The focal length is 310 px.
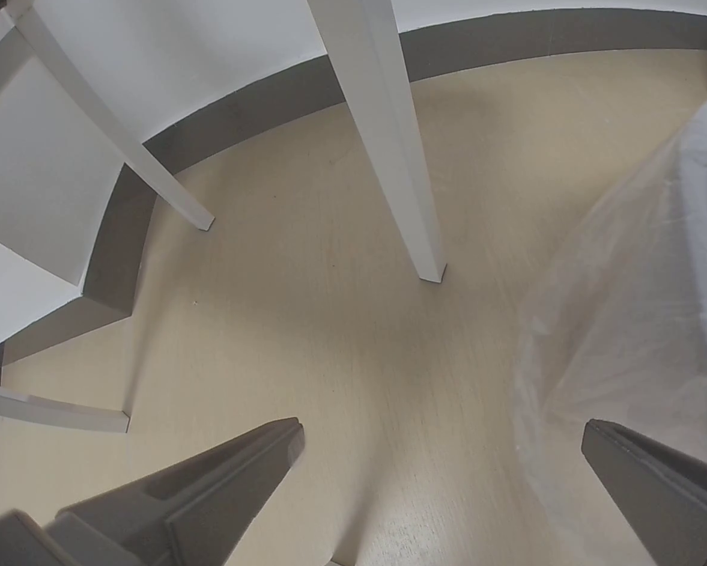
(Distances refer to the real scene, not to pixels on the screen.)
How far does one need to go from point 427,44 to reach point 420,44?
0.039ft

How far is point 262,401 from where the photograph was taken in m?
0.345

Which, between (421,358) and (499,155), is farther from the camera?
(499,155)

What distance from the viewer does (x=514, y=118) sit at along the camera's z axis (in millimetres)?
378

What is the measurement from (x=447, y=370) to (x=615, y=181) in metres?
0.324

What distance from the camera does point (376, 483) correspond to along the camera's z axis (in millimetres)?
269

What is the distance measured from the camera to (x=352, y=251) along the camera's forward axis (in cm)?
37.8

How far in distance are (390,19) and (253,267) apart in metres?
0.354

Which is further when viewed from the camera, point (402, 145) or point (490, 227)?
point (490, 227)

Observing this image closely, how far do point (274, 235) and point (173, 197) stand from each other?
16.0cm

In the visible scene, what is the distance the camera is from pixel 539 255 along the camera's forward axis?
294mm

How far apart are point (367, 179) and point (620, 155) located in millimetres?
359

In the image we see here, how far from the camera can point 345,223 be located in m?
0.398

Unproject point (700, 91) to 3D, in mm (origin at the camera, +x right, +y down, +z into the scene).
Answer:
(609, -368, 272)

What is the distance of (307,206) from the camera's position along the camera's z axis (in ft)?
1.415

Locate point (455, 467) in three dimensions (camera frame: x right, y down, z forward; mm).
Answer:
(85, 172, 250)

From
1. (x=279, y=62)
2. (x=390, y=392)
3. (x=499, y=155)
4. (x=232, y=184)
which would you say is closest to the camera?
(x=390, y=392)

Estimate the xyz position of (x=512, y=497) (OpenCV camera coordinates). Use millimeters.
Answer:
(130, 198, 220)

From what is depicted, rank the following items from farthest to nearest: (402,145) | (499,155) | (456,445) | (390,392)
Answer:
(499,155), (390,392), (456,445), (402,145)

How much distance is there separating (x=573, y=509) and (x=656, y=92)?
0.644 metres

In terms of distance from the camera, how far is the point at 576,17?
33.2cm

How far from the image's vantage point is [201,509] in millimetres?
58
